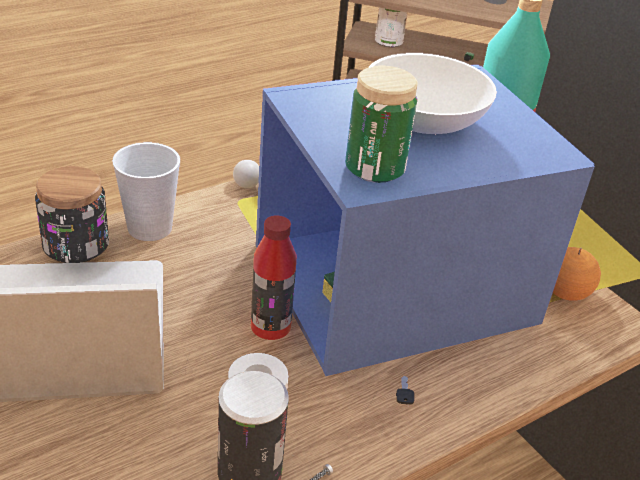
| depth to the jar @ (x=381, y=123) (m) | 0.833 |
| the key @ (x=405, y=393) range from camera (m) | 0.972 |
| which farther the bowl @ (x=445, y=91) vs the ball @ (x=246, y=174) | ball |
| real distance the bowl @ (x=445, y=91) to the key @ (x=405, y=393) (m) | 0.366 |
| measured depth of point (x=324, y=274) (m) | 1.120 |
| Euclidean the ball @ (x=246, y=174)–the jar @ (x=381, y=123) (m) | 0.452 |
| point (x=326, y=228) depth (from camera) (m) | 1.190 |
